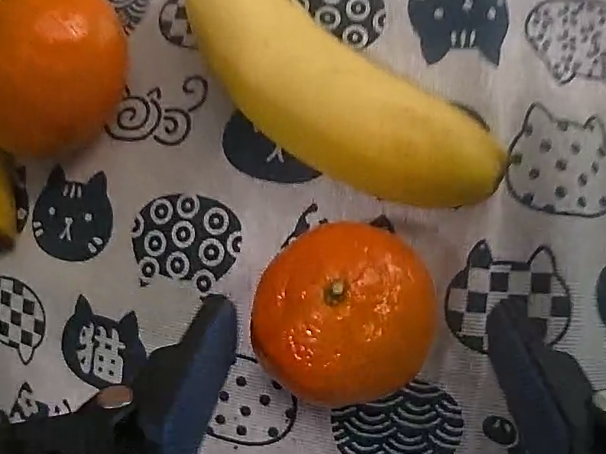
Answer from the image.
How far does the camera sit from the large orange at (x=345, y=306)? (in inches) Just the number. 3.9
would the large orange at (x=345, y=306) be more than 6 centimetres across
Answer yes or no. No
